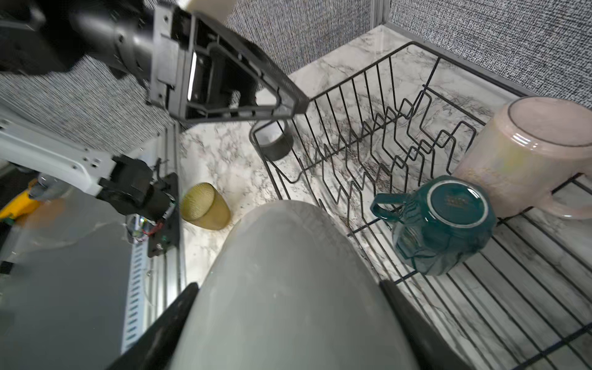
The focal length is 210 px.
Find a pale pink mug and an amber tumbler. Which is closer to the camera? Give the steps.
Pale pink mug: at (519, 154), depth ≈ 21.1 cm
Amber tumbler: at (205, 206), depth ≈ 39.1 cm
Comparison: 21.1 < 39.1
Answer: pale pink mug
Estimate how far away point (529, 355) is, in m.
0.23
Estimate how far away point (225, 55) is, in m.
0.15
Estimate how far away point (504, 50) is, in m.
0.41
